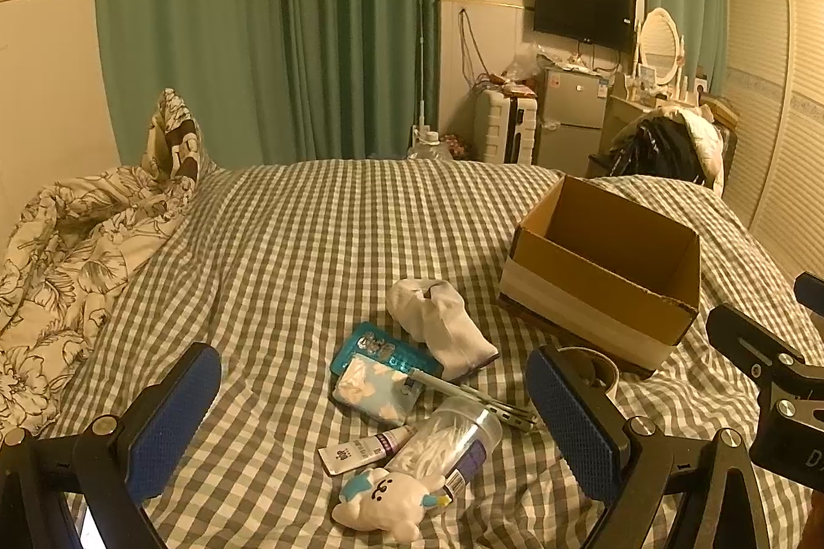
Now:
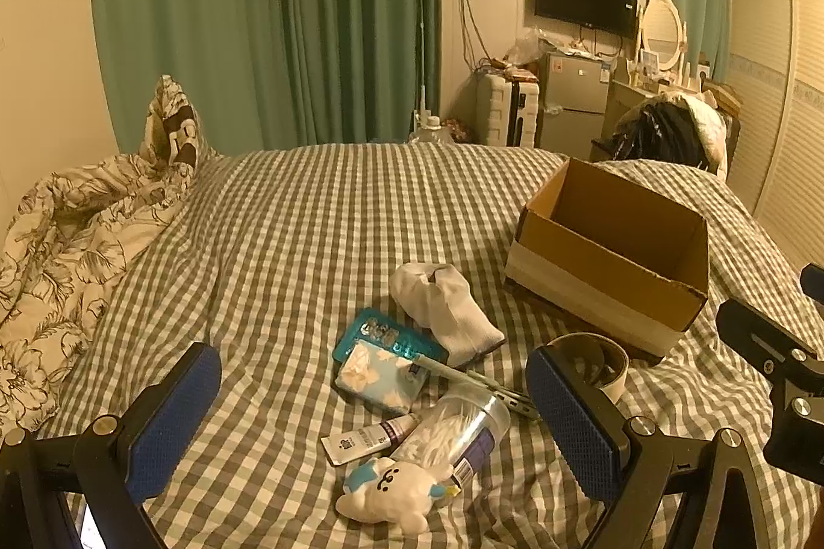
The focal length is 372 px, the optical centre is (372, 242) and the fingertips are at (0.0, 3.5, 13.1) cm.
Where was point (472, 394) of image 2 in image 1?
[465, 408]
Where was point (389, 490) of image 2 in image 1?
[382, 500]
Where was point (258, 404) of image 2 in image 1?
[257, 415]
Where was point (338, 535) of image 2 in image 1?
[334, 540]
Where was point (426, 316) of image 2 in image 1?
[422, 331]
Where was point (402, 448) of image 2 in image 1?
[396, 459]
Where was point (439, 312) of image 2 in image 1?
[434, 327]
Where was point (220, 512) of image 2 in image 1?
[221, 517]
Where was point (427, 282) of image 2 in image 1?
[423, 298]
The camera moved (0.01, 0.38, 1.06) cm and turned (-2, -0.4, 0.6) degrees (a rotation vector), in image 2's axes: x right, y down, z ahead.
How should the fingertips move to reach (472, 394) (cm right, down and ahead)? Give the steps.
Match in image 1: (465, 408)
Lens distortion: too large to triangulate
Estimated depth ≈ 26.1 cm
Right of the camera ≈ 7.7 cm
Down from the camera ≈ 11.7 cm
Offset = (right, down, depth) - fingertips = (7.7, 11.7, 26.1) - (0.0, 3.5, 13.1) = (7.7, 8.2, 13.0) cm
Between the fingers? no
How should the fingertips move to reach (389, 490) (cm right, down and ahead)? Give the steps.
Match in image 1: (382, 500)
Lens distortion: too large to triangulate
Estimated depth ≈ 18.8 cm
Right of the camera ≈ 1.0 cm
Down from the camera ≈ 15.0 cm
Offset = (right, down, depth) - fingertips = (1.0, 15.0, 18.8) - (0.0, 3.5, 13.1) = (1.0, 11.5, 5.7) cm
Between the fingers? no
